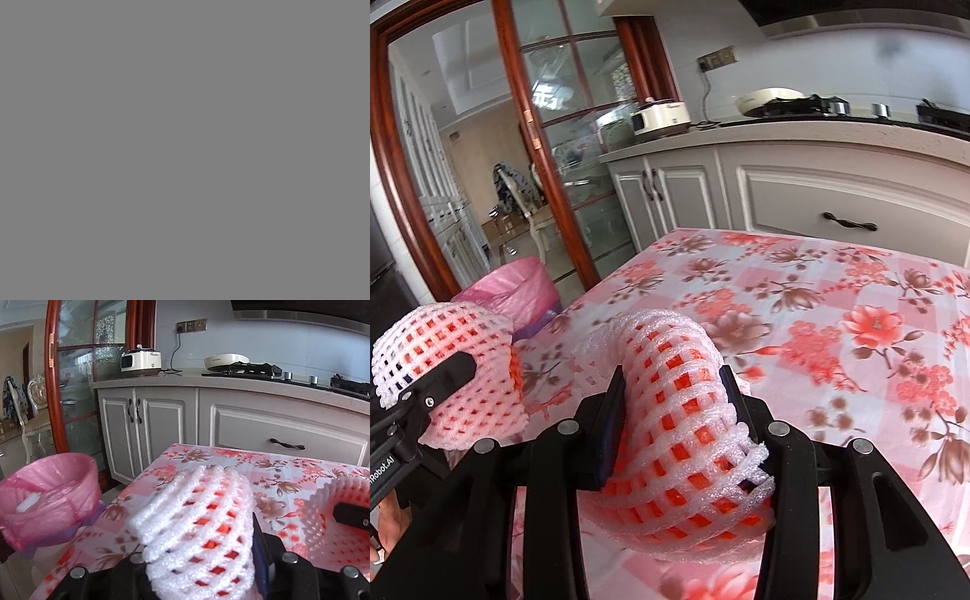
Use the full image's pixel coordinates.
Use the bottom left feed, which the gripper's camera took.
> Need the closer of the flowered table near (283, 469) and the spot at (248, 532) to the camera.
The spot at (248, 532).
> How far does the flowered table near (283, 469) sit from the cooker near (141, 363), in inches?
43.7 in.
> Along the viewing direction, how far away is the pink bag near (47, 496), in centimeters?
25.6 cm.
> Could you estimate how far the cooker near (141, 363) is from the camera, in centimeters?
124.0 cm.
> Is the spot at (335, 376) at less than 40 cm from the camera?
No.
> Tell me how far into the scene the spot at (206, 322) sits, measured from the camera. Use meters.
1.235 m.
